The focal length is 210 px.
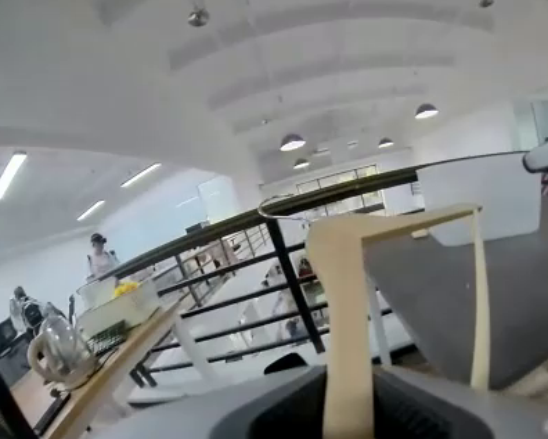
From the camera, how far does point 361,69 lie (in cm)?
392.1

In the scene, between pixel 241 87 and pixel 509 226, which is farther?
pixel 241 87

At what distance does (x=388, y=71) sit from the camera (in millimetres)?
3906

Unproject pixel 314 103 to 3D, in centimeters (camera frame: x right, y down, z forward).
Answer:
(86.3, -294.8, 504.5)

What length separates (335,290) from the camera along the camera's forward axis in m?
0.10

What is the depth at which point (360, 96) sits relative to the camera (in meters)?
4.85

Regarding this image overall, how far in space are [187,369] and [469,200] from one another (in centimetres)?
193.1

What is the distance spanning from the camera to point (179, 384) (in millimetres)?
1262

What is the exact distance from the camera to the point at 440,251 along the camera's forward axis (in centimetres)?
45.1

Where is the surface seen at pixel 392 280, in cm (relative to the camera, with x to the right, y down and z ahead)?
(26.8, 13.7, 41.1)

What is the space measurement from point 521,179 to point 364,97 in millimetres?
5761

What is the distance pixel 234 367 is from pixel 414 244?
4.563 feet

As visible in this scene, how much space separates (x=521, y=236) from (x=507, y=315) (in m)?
0.39

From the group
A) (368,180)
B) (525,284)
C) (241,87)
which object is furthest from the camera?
(241,87)

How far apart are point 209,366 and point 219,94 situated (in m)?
4.67

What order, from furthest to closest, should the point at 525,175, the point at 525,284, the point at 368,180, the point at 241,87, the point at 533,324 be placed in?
the point at 241,87 > the point at 368,180 > the point at 525,175 > the point at 525,284 > the point at 533,324

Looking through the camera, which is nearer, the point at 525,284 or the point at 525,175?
the point at 525,284

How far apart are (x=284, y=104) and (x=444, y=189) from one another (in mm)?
5243

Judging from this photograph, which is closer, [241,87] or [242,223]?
[242,223]

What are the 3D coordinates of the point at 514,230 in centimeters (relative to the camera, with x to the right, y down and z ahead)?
(65.1, -0.7, 33.6)

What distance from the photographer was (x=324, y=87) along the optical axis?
449.1 cm

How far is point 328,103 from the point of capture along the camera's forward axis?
5074mm

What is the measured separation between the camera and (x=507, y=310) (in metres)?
0.16
